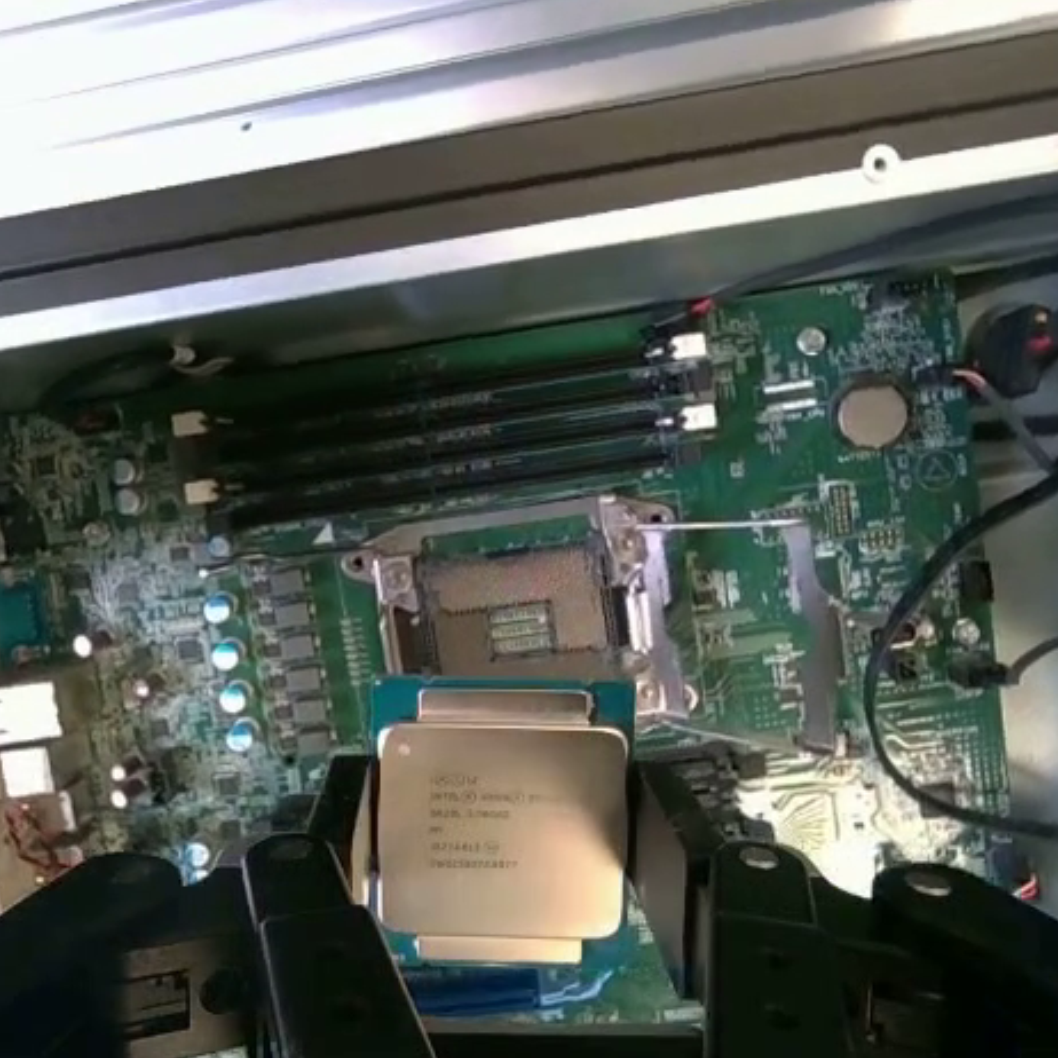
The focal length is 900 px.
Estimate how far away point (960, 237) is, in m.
0.23
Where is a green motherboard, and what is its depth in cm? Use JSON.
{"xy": [779, 381], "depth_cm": 27.6}
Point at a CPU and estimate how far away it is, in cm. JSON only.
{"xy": [500, 853], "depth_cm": 13.9}
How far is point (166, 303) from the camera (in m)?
0.13
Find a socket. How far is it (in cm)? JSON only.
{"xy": [523, 605], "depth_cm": 28.0}
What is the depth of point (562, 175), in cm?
12.6
